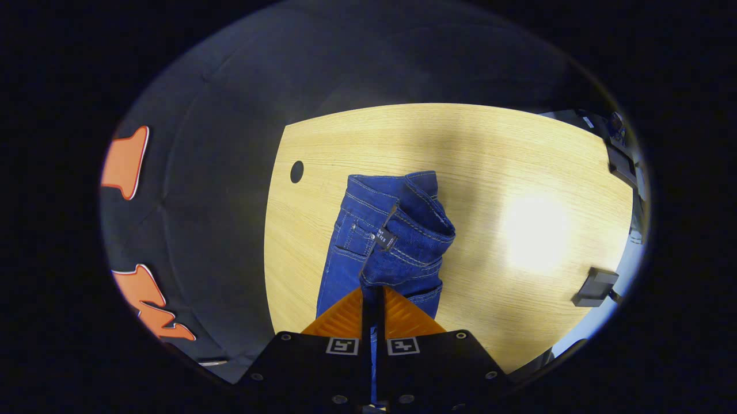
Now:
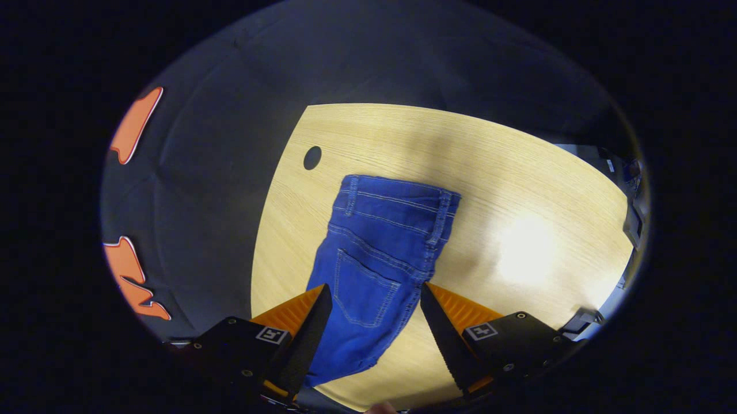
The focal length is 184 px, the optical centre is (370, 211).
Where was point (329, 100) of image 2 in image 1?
[304, 117]
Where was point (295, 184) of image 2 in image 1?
[287, 198]
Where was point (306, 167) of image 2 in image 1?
[293, 180]
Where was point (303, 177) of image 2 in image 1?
[292, 191]
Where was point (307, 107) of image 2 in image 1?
[285, 127]
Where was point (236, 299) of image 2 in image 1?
[255, 313]
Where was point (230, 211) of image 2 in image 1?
[235, 231]
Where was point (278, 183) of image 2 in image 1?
[274, 199]
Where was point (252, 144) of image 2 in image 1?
[243, 167]
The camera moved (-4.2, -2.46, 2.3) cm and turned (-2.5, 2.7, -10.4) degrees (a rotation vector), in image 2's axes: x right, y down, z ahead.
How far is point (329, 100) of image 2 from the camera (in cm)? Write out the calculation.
Match in image 1: (304, 117)
Lens distortion: too large to triangulate
Depth ≈ 42.0 cm
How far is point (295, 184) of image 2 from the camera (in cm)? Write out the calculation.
Match in image 1: (287, 198)
Lens distortion: small
Without the rotation = (287, 198) rotated by (2.5, -2.7, 10.4) degrees = (280, 174)
Shift in x = 280 - 295 = -15 px
Pixels from centre = 280 - 370 = -90 px
Depth = (focal length · move right - pixels from centre · move ahead) / shift = (184 · (-4.2) - (-90) · 2.3) / (-15) = (-772.8 - (-207)) / (-15) = -565.8 / (-15) = 37.7 cm
